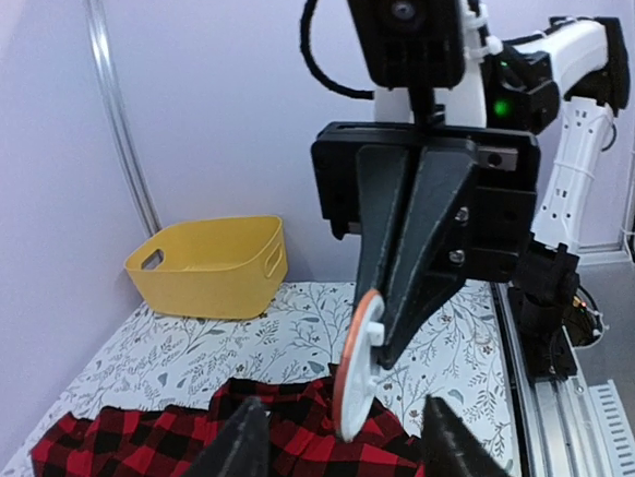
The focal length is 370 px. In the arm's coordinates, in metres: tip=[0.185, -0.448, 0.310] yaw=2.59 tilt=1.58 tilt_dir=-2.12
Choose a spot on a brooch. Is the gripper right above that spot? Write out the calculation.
Brooch: at (358, 367)
Going straight down, the gripper lands at: (345, 413)
Offset right in the picture ≈ 0.006 m
Offset up in the picture ≈ 0.003 m
Picture right, in the arm's axes = (cos(yaw), sin(yaw)) = (cos(2.59), sin(2.59)) = (-0.852, 0.524)
Picture up, in the arm's axes = (-sin(yaw), cos(yaw)) = (-0.524, -0.852)
Move = offset right · picture right + offset up · picture up = 0.006 · (-0.852, 0.524) + 0.003 · (-0.524, -0.852) = (-0.007, 0.001) m
Target = tip + move = (0.185, -0.448) + (-0.007, 0.001) = (0.178, -0.447) m
Length of the move = √((-0.007)² + 0.001²) = 0.007 m
Lined up (within 0.02 m)? 0.007 < 0.02, so yes
